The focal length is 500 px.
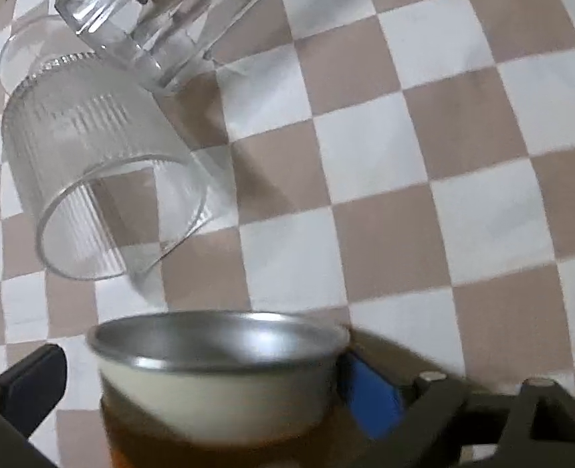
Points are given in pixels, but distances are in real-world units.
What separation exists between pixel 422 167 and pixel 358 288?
5.0 centimetres

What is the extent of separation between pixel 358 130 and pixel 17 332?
0.683ft

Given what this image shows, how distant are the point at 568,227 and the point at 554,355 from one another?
0.044 meters

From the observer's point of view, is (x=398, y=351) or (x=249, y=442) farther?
(x=398, y=351)

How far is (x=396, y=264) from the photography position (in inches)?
7.02

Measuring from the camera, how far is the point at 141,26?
17.7cm

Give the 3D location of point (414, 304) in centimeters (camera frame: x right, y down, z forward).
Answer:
(4.6, 2.5, 17.4)

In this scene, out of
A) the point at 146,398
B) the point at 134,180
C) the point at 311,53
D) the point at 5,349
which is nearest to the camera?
the point at 146,398

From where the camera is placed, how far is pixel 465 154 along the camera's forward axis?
0.571ft

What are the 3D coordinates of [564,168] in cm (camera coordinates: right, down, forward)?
(10.1, -2.3, 15.9)

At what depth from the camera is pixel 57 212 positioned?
0.194 m

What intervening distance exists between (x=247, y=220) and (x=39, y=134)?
0.091m

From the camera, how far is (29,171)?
17.3cm

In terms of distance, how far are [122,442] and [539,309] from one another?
139mm

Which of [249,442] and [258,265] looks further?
[258,265]

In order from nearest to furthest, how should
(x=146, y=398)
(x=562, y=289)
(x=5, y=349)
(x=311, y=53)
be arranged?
(x=146, y=398) → (x=562, y=289) → (x=311, y=53) → (x=5, y=349)

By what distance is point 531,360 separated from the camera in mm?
155

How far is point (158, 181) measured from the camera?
220mm

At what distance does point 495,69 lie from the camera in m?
0.173

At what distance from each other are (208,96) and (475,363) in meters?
0.159

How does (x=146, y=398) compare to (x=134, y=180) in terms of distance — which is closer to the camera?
(x=146, y=398)

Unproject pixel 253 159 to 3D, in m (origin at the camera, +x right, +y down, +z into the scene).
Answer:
(-0.014, -0.031, 0.207)

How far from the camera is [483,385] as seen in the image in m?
0.160
